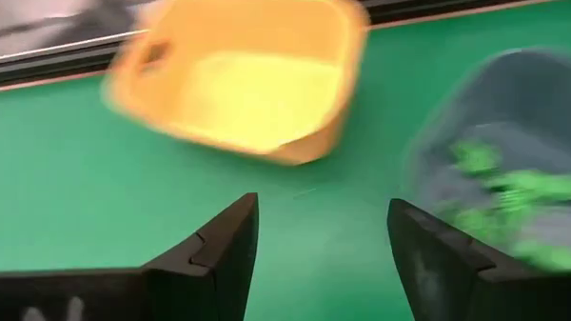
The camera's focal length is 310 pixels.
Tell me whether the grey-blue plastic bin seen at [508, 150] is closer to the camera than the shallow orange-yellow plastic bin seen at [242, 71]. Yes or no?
Yes
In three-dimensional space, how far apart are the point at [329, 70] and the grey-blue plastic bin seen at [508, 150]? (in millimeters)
Approximately 129 mm
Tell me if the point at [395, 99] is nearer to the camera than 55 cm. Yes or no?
Yes
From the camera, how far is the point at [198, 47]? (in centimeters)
Approximately 25.9 cm
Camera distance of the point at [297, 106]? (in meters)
Approximately 0.236 m
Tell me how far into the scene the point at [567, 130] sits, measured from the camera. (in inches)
Approximately 6.8 in
